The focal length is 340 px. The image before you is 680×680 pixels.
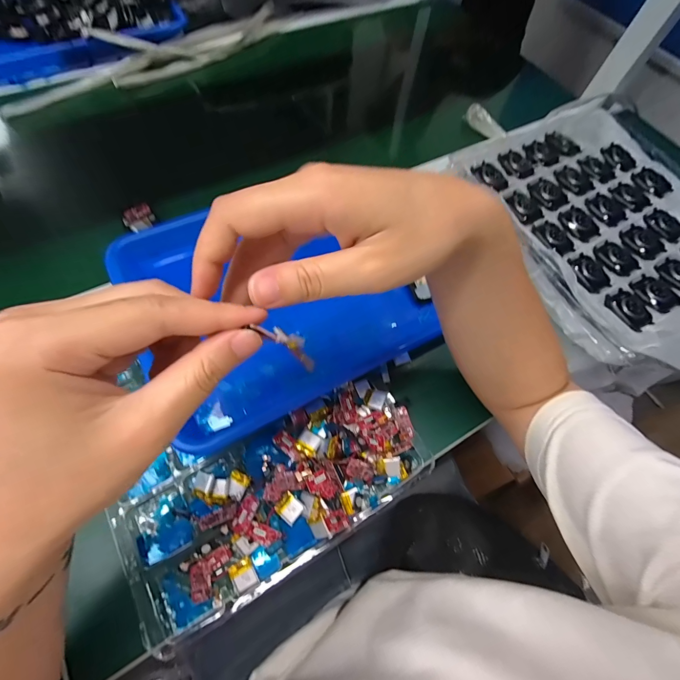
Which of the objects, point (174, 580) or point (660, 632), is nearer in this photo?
point (660, 632)

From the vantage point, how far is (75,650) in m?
0.26

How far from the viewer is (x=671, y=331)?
0.33 metres

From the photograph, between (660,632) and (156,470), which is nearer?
(660,632)

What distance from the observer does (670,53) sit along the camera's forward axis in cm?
67.3

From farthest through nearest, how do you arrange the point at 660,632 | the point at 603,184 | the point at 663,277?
the point at 603,184 > the point at 663,277 > the point at 660,632

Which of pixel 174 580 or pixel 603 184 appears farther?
pixel 603 184

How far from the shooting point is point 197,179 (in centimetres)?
100.5

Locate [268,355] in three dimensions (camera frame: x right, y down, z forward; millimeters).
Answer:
(-70, 15, 336)

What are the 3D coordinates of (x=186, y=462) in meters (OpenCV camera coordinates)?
(-0.138, 0.110, 0.306)

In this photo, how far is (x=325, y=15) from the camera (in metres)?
0.62

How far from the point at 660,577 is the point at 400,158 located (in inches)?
38.92

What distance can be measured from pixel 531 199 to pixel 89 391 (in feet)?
1.53

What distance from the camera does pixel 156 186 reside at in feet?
3.15

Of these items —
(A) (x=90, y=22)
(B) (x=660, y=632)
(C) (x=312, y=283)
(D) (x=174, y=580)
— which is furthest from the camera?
(A) (x=90, y=22)

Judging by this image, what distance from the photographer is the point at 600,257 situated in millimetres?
378

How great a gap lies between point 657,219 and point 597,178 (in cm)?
8.3

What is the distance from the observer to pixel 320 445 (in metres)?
0.31

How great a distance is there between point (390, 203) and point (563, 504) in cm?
24.2

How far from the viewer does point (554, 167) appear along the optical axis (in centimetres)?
43.0

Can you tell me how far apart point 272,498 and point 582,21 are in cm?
121.0

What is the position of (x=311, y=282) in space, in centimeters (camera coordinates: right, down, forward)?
(-1.2, -2.5, 14.7)
